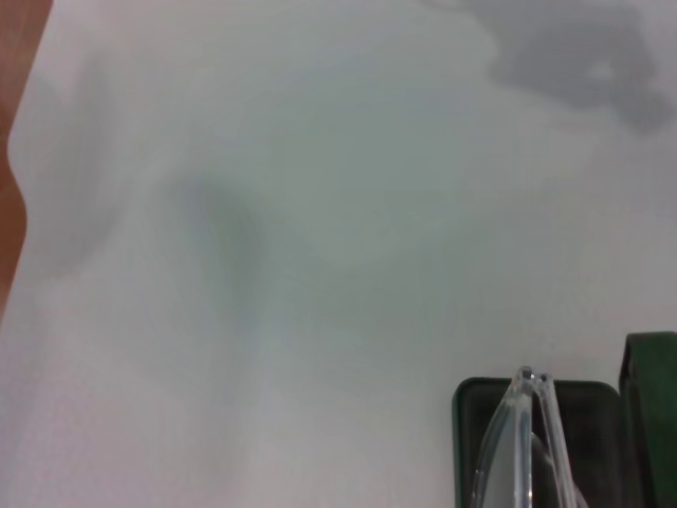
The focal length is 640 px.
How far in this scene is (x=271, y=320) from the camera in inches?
10.39

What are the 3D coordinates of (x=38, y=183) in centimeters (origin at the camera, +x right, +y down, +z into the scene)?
(-13.9, -3.3, 29.2)

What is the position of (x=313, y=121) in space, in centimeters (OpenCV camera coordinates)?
(-1.5, -6.4, 30.6)

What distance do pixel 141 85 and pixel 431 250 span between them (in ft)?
0.537

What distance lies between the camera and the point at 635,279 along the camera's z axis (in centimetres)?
27.1

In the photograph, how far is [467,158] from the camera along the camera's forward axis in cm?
29.7

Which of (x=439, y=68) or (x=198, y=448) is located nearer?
(x=198, y=448)

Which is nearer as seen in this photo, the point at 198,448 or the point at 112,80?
the point at 198,448

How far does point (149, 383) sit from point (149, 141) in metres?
0.116

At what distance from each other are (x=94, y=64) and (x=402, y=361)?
0.695ft

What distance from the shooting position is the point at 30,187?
11.49 inches

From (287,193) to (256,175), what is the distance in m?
0.017

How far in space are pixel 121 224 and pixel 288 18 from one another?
139mm

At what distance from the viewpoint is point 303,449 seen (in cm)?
24.2

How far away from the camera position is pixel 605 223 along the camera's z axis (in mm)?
282

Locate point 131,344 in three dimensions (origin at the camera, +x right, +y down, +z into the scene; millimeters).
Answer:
(-86, 36, 260)

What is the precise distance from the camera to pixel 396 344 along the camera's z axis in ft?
0.852

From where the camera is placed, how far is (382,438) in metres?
0.244

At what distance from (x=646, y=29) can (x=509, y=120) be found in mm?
95

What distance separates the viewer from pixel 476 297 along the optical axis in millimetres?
268
